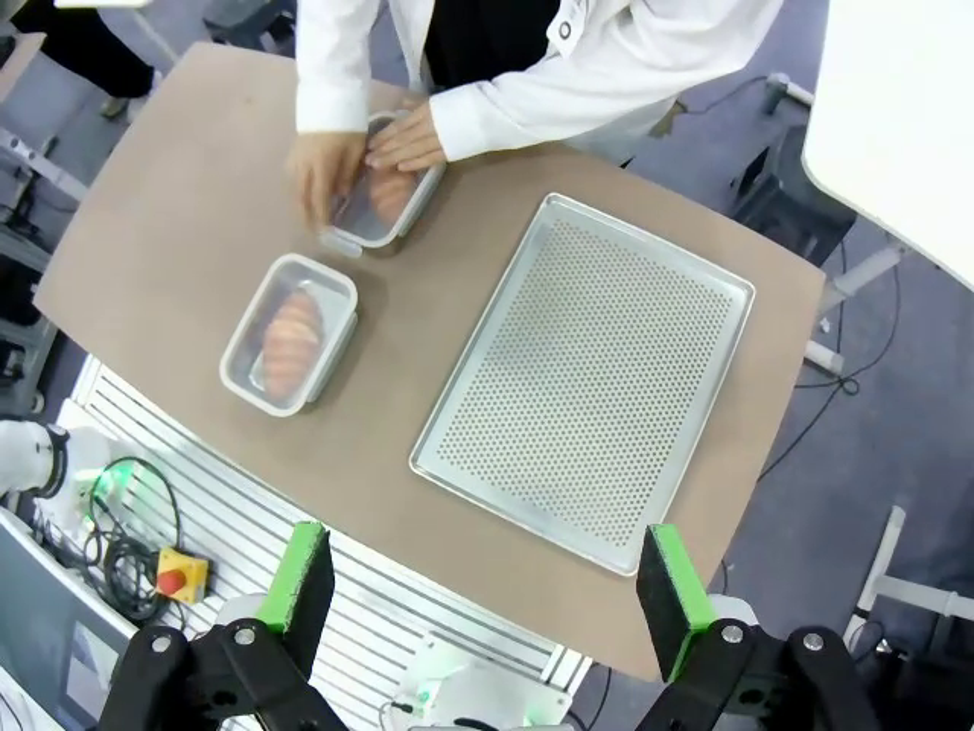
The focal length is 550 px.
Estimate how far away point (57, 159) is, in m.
1.914
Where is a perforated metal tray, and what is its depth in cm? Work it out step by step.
Position in the image: (586, 373)
Edge pixels: (477, 325), (698, 436)
Apparent size = √((698 - 477)² + (436 - 325)²) = 247 px
Actual size ≈ 31.0 cm
Distance = focal length × actual size / apparent size = 550 × 31.0 / 247 = 69.0 cm
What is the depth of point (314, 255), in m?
0.731
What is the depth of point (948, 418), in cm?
144.1
